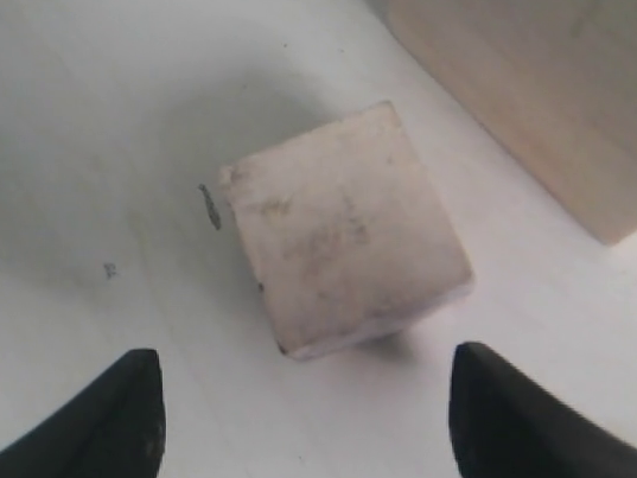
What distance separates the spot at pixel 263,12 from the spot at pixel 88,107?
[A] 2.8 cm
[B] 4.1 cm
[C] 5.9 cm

C

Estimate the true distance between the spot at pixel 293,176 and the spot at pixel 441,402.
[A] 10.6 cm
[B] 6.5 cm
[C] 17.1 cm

B

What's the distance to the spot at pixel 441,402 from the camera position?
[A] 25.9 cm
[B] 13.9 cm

B

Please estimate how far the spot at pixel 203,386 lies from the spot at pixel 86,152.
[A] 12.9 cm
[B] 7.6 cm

B

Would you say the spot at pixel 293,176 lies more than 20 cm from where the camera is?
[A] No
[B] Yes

A

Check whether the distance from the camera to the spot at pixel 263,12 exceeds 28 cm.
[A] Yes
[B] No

B

